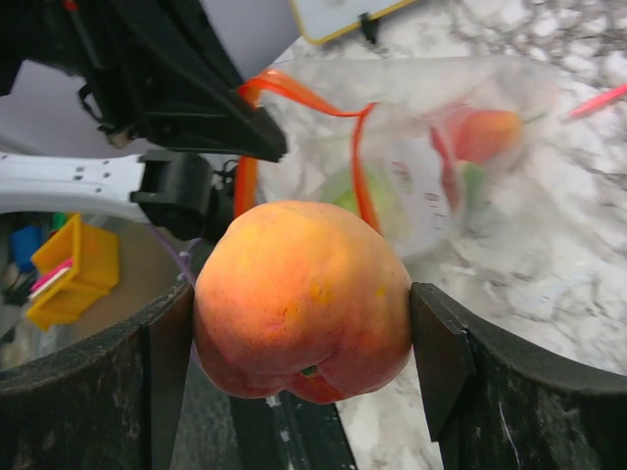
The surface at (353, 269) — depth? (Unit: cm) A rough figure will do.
about 13 cm
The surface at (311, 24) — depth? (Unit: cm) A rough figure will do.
about 56 cm
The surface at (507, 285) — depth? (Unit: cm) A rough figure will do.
about 34 cm
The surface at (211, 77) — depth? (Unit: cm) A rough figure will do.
about 22 cm
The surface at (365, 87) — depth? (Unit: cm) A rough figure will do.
about 52 cm
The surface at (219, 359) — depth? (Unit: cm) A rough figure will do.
about 13 cm
